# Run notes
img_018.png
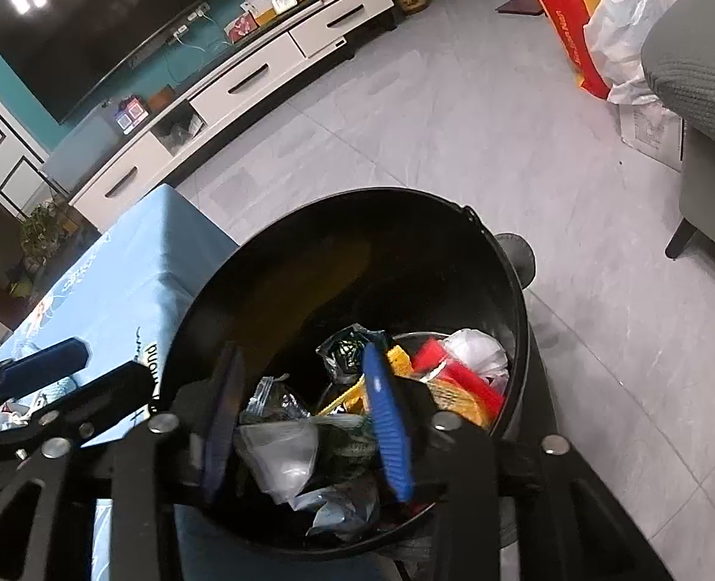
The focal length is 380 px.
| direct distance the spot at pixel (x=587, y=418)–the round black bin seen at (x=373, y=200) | 45.8 centimetres. |
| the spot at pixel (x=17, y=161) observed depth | 140.1 centimetres. |
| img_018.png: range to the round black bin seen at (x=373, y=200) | 24.0 centimetres. |
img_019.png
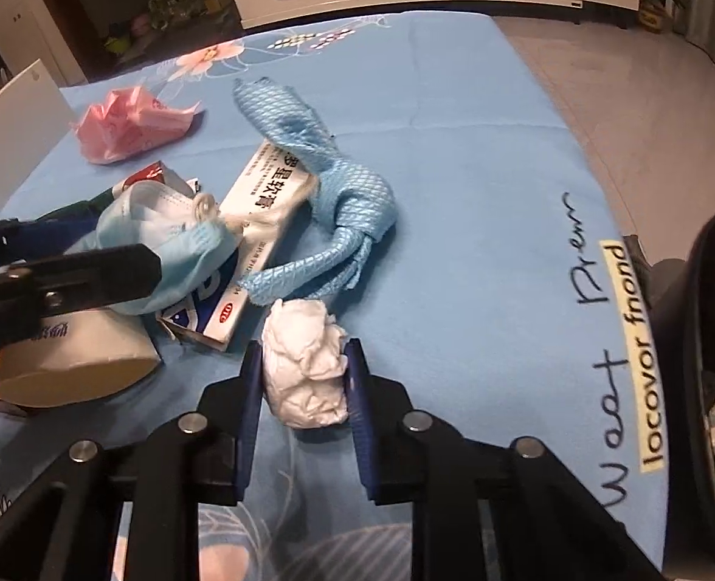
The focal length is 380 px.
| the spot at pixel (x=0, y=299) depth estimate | 6.3 centimetres. |
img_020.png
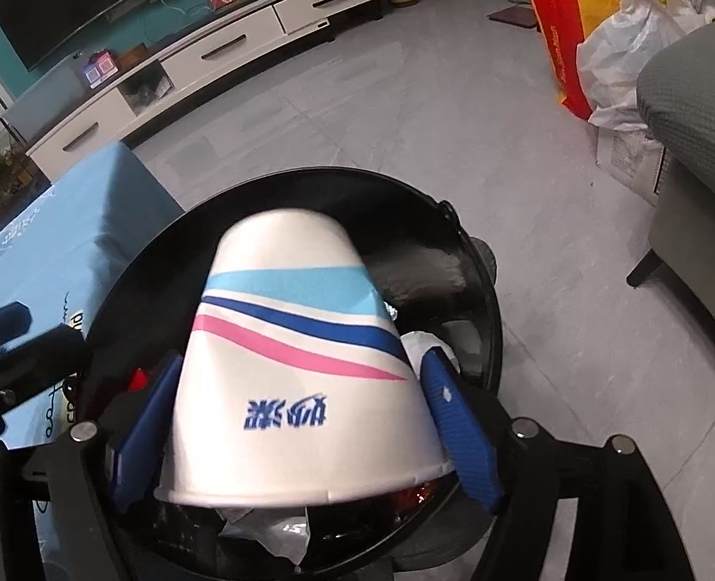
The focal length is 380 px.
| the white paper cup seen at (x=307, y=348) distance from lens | 9.5 centimetres. |
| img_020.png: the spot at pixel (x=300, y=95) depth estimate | 128.7 centimetres. |
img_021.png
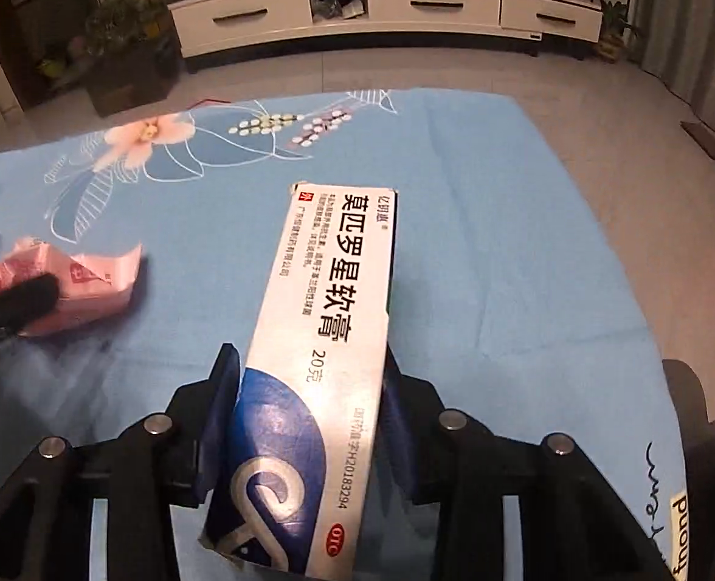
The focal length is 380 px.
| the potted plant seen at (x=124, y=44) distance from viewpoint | 121.3 centimetres. |
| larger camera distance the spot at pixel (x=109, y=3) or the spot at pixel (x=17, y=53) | The spot at pixel (x=17, y=53). |
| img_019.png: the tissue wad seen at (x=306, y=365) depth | 10.4 centimetres. |
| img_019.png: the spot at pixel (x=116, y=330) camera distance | 14.5 centimetres. |
